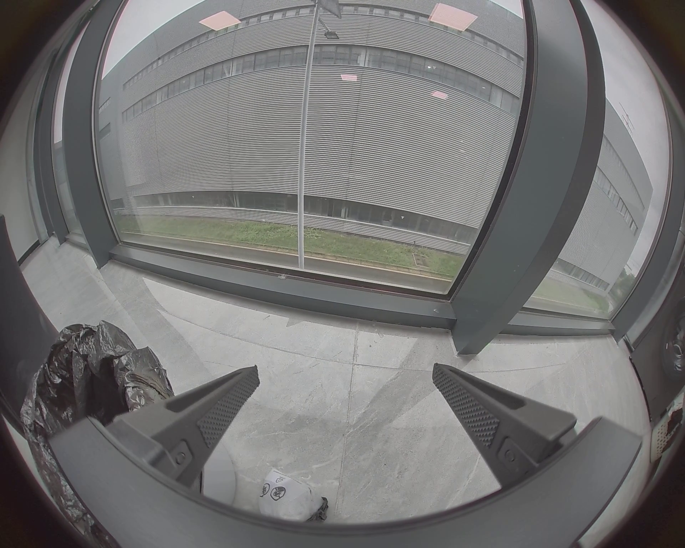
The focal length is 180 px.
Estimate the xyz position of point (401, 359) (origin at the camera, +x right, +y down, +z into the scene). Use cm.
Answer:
(13.5, 18.6, 38.0)

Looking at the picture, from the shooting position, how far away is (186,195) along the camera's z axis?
1.339 feet

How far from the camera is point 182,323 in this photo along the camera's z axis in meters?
0.377

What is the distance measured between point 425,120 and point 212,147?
474 millimetres

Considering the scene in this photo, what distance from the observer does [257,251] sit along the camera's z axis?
0.490m

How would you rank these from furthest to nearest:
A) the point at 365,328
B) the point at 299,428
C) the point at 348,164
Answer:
the point at 365,328 → the point at 348,164 → the point at 299,428

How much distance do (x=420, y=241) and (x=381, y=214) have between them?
0.116 m

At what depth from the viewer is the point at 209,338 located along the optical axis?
364 millimetres

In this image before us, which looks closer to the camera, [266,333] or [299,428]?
[299,428]

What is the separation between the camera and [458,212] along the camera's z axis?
0.360m

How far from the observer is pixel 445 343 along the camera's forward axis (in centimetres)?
41.6

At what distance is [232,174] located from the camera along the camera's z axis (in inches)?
14.64

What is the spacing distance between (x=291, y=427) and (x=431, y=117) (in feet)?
2.019

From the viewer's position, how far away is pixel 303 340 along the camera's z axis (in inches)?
15.73

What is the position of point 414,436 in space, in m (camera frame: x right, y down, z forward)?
(0.133, 0.287, 0.255)

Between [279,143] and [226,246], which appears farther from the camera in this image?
[226,246]

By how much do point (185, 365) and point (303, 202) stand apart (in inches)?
17.56

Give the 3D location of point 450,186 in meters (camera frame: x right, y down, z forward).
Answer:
(0.231, -0.188, 0.333)

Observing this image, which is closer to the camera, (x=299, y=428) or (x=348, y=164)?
(x=299, y=428)

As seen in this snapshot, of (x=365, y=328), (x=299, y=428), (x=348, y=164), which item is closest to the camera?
(x=299, y=428)

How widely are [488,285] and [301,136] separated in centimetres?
49.4

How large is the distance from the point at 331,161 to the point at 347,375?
43.3 cm

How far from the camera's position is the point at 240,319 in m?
0.420
